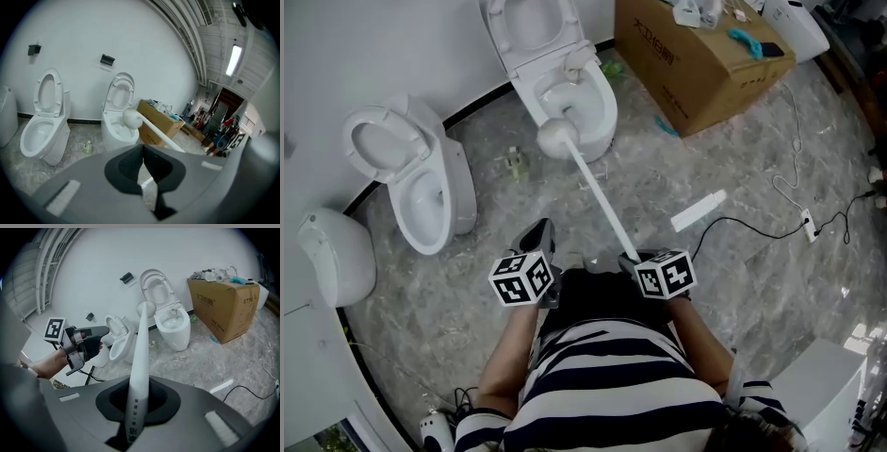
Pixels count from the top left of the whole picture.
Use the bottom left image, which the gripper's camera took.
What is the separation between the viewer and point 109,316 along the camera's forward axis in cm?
95.4

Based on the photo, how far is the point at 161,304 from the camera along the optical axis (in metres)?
0.79

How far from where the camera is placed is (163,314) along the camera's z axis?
80.4 centimetres

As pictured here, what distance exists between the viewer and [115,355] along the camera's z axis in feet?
3.17

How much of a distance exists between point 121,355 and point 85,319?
1407mm

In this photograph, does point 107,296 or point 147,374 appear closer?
point 147,374

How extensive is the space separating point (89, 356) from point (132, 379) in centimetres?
17.6

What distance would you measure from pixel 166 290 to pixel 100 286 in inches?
42.48

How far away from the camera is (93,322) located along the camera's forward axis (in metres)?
1.40

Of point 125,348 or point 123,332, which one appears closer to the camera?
point 125,348

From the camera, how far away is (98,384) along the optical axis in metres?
0.06

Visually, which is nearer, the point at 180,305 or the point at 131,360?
the point at 180,305

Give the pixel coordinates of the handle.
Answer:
(139, 360)

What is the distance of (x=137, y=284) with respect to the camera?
0.84 meters

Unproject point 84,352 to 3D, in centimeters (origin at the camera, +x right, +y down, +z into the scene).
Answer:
(-16.3, 3.3, 16.5)

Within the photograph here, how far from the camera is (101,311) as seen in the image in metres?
1.20

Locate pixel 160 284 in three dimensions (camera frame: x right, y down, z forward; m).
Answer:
(0.267, -0.729, 0.679)

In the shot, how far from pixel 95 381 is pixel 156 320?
192.5 centimetres
